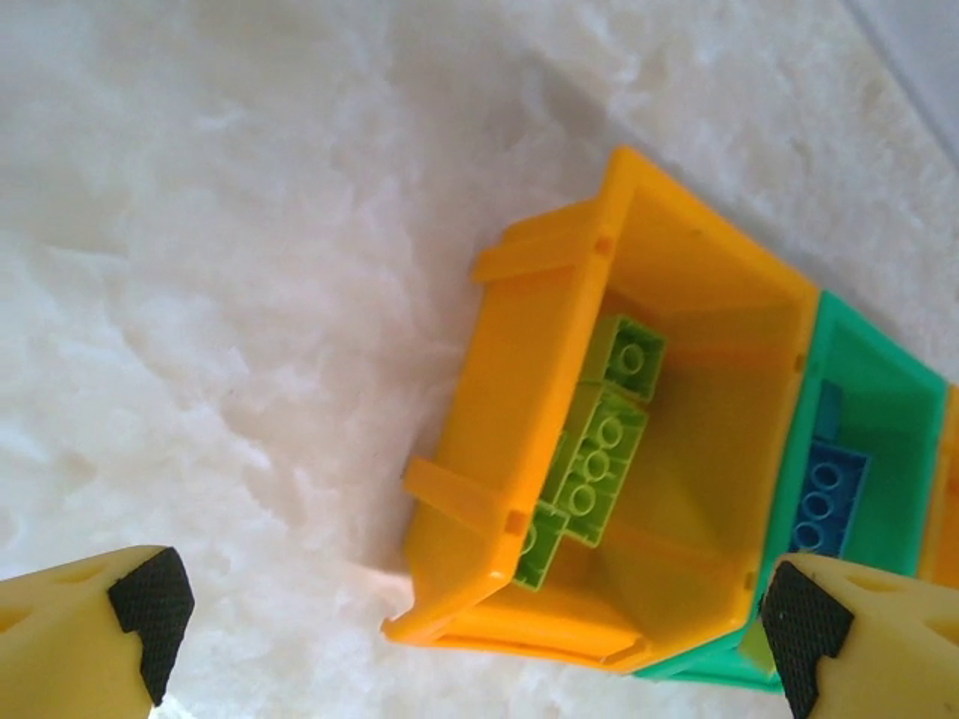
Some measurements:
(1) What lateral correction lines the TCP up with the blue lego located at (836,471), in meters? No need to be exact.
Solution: right by 0.18
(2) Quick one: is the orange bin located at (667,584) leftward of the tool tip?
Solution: No.
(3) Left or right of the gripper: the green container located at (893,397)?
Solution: right
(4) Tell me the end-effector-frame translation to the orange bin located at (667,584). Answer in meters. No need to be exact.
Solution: right by 0.08; down by 0.12; forward by 0.11
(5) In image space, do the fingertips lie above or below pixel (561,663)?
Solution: Above.
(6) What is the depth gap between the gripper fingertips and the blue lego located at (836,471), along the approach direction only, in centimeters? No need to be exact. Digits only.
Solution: 17
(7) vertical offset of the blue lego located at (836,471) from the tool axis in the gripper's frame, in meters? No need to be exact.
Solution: down by 0.11
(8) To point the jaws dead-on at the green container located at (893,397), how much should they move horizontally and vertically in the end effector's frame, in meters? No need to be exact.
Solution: right by 0.22; down by 0.08
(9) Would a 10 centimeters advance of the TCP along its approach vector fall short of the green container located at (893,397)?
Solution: Yes.
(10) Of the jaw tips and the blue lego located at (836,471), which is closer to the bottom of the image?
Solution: The jaw tips.
